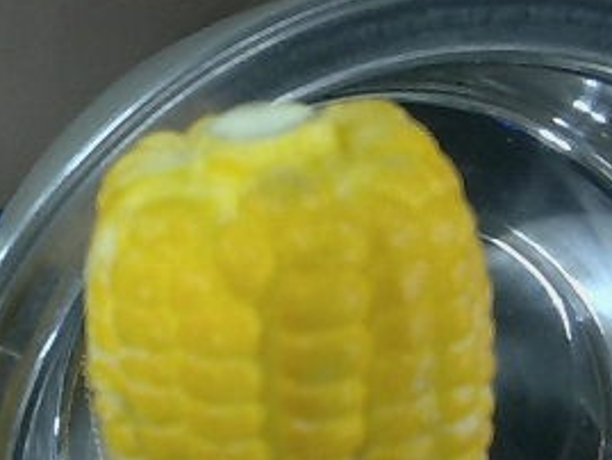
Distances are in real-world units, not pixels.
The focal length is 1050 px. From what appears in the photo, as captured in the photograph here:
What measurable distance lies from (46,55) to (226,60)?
14.3 cm

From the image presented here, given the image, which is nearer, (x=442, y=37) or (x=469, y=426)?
(x=469, y=426)

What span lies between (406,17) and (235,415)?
11.0cm

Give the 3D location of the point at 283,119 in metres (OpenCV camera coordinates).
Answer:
(-0.003, -0.014, 0.134)

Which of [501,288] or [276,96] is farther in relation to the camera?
[501,288]

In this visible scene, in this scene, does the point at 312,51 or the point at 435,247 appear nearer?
the point at 435,247

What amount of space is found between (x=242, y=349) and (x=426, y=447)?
0.028 metres

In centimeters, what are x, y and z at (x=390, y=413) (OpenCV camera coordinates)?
(1.0, 2.2, 12.9)

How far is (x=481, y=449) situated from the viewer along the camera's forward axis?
0.456 ft

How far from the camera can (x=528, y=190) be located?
0.982ft

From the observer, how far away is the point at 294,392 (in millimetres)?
124

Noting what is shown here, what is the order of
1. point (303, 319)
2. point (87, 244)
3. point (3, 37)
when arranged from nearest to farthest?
point (303, 319), point (87, 244), point (3, 37)

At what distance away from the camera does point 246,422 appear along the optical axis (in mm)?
125

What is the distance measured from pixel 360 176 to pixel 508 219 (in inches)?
7.50

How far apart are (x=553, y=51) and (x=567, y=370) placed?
0.437ft

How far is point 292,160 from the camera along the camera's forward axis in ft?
0.420

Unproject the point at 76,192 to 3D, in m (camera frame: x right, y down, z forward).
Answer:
(-0.043, -0.007, 0.195)

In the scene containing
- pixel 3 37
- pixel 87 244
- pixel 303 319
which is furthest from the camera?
pixel 3 37

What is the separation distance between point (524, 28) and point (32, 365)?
12.0 centimetres

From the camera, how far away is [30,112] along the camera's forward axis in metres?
0.325

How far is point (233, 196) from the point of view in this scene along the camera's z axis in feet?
0.408

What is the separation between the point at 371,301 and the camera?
0.124 metres

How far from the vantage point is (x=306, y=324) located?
0.122m
